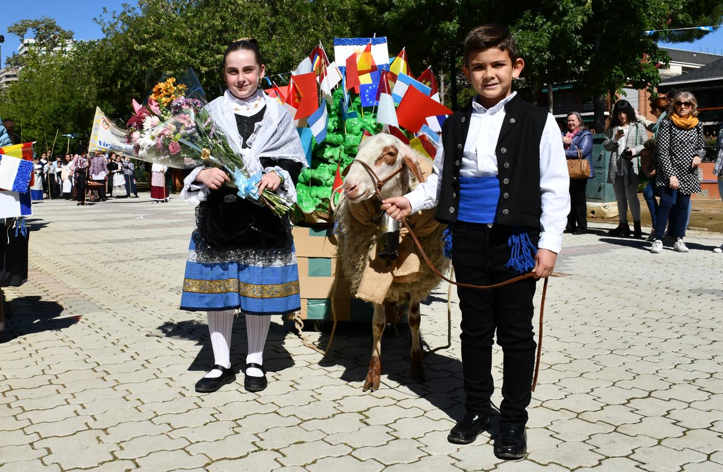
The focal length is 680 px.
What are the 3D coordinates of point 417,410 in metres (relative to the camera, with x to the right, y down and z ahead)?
(0.33, 1.02, 3.99)

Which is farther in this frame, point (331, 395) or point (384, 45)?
point (384, 45)

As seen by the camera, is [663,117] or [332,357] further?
[663,117]

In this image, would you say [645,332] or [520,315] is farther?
[645,332]

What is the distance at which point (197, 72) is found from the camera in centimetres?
2959

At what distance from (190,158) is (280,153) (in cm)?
55

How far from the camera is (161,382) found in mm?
4500

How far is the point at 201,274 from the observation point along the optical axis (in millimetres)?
4316

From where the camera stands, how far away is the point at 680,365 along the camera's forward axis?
4773 millimetres

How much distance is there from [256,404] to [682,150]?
25.5 feet

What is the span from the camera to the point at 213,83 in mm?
30453

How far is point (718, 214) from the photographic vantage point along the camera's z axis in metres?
15.1

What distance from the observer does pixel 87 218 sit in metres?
18.2

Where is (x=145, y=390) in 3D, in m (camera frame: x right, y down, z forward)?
(-1.37, 0.98, 4.34)

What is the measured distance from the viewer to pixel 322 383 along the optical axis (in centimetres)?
450

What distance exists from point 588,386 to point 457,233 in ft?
5.26

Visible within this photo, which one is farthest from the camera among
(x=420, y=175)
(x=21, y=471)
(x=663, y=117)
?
(x=663, y=117)

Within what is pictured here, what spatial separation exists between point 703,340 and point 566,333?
105 cm

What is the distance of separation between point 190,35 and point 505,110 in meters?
29.1

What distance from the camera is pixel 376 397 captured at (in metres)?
4.21

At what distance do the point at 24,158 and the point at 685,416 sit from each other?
16.2 ft

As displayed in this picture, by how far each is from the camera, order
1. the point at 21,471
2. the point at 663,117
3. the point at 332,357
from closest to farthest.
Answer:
the point at 21,471, the point at 332,357, the point at 663,117

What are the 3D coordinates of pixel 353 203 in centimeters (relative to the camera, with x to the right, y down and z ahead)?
(-5, -20, 409)
